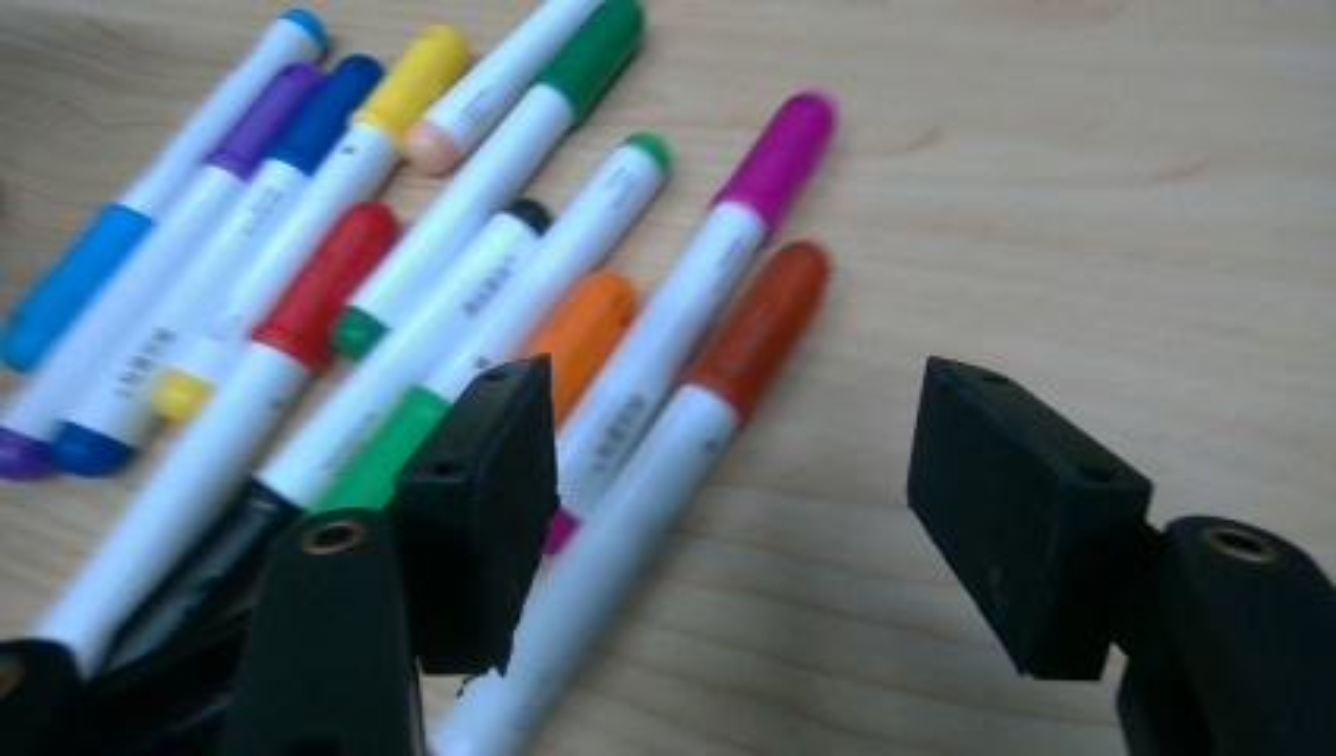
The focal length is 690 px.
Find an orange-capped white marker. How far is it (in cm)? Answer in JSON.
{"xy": [502, 704], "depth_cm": 11.9}
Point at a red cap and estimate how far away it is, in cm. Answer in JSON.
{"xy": [294, 326], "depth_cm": 15.9}
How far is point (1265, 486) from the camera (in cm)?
13.8
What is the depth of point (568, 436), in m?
0.14
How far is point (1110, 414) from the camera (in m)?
0.15
